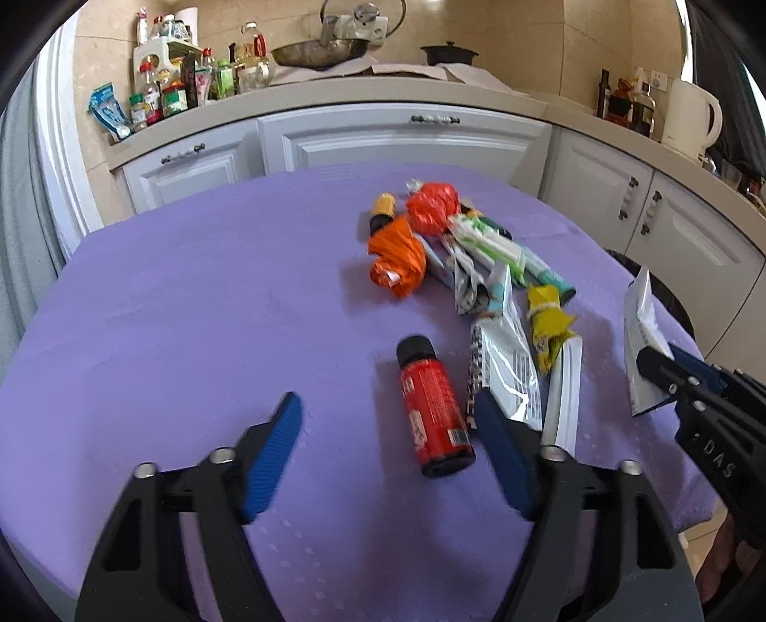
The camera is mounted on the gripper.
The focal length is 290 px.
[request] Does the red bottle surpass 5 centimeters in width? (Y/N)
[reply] N
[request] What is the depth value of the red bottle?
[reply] Roughly 11.9 centimeters from the viewpoint.
